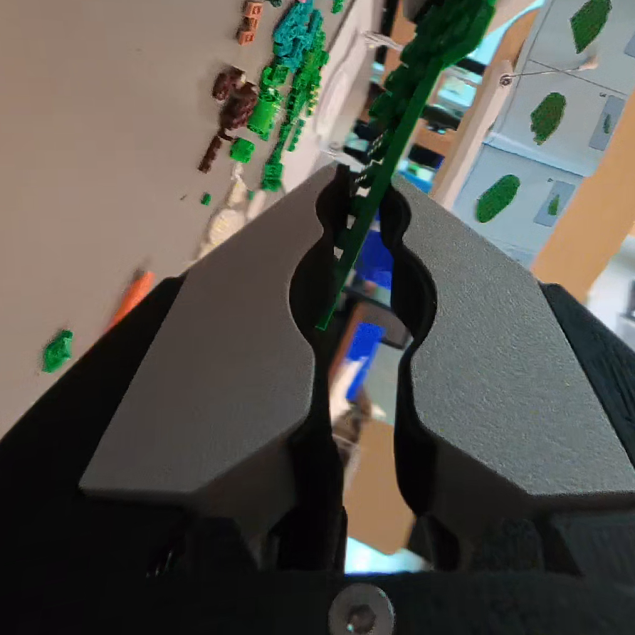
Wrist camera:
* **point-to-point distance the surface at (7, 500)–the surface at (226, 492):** 0.9 in
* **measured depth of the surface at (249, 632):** 2.2 in
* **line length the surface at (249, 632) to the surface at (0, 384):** 9.4 in
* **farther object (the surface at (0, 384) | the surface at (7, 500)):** The surface at (0, 384)
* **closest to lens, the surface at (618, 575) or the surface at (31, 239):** The surface at (618, 575)
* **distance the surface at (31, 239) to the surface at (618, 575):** 8.8 in
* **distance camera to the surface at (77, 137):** 8.6 in
